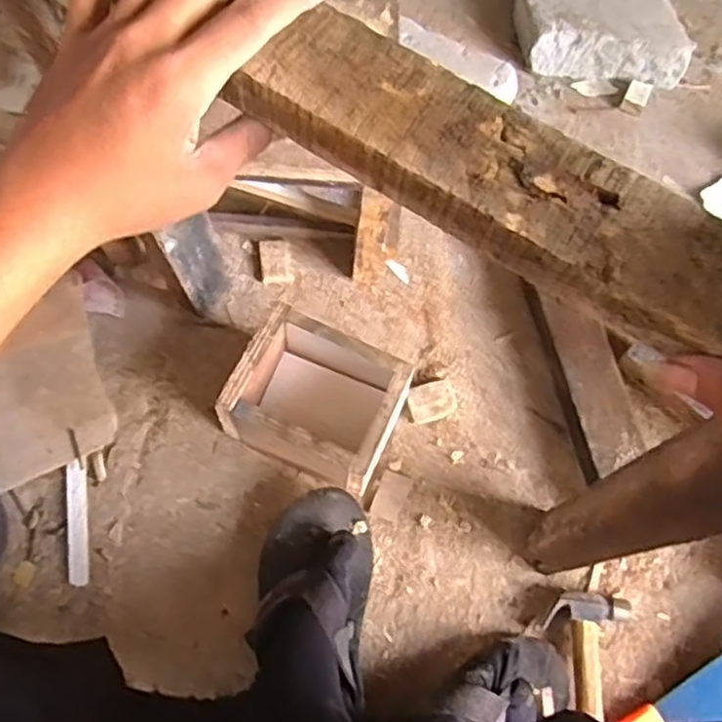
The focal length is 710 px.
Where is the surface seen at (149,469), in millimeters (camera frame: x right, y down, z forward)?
(-225, 115, 762)

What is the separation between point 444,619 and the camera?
0.712 metres

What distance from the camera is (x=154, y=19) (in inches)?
11.25

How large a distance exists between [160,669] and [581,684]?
0.403 metres

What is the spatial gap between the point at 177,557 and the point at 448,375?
34.8 centimetres

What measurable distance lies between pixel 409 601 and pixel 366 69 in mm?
557

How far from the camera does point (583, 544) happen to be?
55.5 centimetres

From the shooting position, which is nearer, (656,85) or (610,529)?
(610,529)

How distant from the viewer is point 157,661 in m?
0.691

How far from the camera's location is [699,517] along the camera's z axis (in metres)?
0.386

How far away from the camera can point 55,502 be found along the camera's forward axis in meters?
0.741

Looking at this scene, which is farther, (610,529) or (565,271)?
(610,529)

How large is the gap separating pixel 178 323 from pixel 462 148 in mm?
592

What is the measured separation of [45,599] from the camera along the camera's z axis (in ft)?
2.345

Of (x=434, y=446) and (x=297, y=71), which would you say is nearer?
(x=297, y=71)

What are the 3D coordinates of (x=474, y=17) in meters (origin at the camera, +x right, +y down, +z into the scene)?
(0.162, -0.494, 1.007)

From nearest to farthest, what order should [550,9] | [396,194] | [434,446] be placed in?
[396,194]
[434,446]
[550,9]

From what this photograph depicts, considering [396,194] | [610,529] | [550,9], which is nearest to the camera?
[396,194]

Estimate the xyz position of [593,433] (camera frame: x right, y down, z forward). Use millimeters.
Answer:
(250, 77, 758)

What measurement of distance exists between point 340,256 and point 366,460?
0.297 m

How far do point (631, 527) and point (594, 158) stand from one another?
26.9cm

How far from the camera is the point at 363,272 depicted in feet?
2.652

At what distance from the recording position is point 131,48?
27.9 cm
